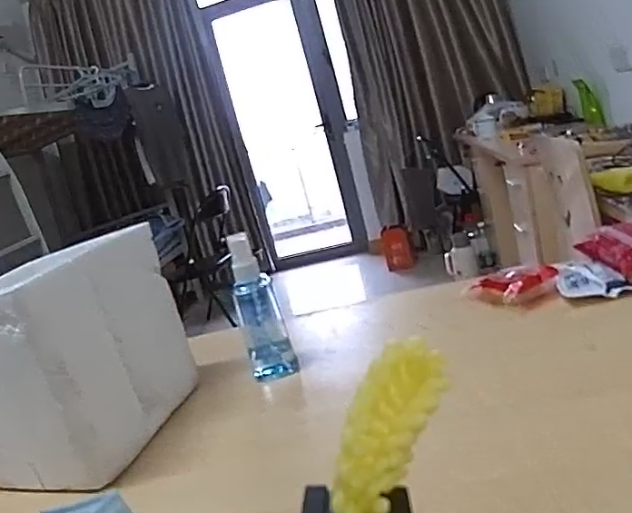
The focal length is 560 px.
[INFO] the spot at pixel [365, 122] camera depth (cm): 369.6
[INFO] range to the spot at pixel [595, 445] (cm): 27.4
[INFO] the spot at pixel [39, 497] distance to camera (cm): 38.1
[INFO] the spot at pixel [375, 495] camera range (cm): 9.7
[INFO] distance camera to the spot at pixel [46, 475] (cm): 37.5
